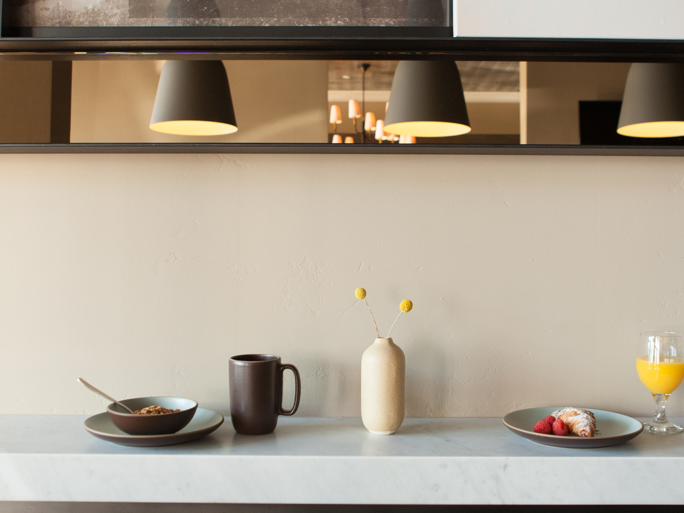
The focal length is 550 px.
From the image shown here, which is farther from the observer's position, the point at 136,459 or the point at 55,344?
the point at 55,344

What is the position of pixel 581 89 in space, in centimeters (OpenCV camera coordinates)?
(49, -34, 109)

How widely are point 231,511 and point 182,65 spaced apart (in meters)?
0.88

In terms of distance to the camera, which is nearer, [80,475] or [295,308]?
[80,475]

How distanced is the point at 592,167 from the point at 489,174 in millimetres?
229

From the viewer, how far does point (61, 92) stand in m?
1.16

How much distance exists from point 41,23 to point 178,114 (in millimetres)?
358

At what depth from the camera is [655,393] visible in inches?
42.5

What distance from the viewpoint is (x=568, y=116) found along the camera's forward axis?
110 centimetres

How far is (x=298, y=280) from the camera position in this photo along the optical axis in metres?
1.20

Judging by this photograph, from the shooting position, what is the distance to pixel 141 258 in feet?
4.02

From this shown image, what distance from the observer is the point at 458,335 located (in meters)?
1.18

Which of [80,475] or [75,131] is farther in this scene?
[75,131]

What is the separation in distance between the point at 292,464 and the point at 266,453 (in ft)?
0.17

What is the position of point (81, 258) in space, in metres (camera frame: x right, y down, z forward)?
(-0.57, 0.00, 1.23)

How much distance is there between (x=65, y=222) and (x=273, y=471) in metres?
0.73

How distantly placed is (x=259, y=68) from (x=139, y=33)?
0.25m

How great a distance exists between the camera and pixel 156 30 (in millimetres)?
1122

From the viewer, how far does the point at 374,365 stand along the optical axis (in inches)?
41.1

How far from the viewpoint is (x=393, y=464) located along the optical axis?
91cm

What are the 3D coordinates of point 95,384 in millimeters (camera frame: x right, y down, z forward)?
(-534, 279, 1214)
